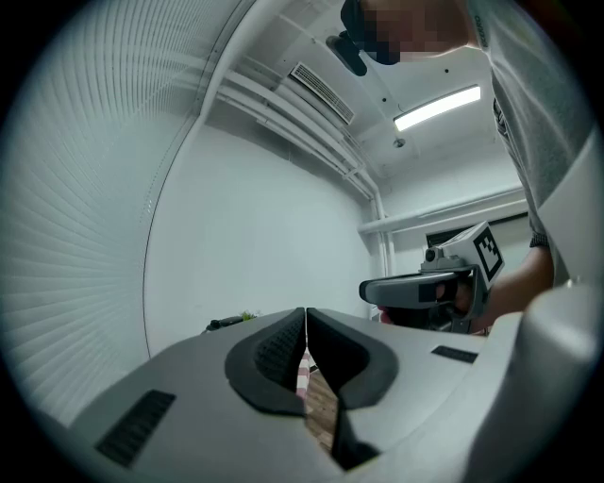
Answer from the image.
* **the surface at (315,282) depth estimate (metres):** 1.61
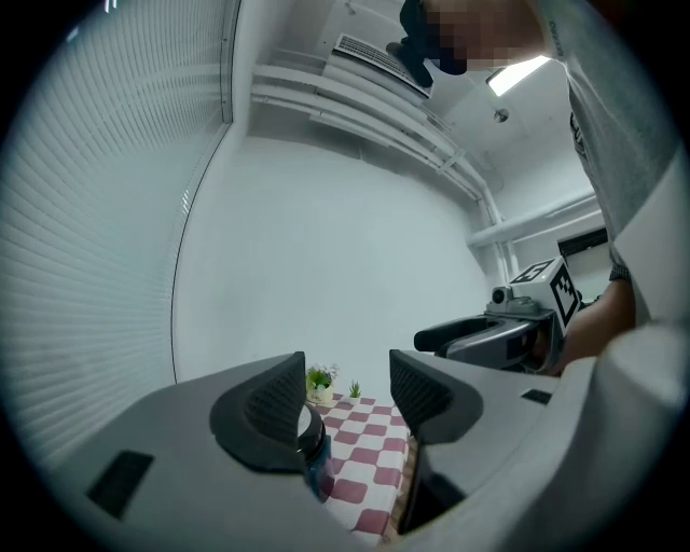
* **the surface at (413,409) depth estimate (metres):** 0.06
